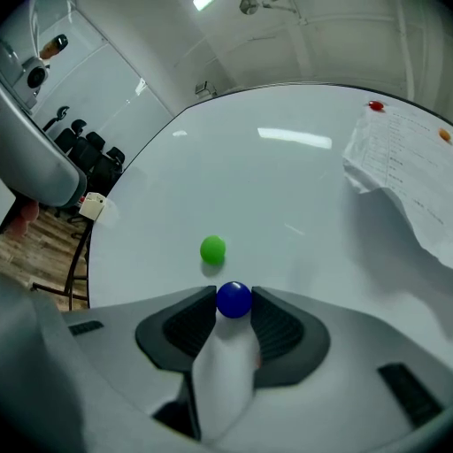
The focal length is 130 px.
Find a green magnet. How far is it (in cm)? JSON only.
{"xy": [212, 249], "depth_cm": 13.0}
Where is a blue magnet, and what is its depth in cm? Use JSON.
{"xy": [234, 299], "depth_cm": 10.6}
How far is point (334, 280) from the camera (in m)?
0.083
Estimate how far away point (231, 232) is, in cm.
14.1
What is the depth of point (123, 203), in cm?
35.0
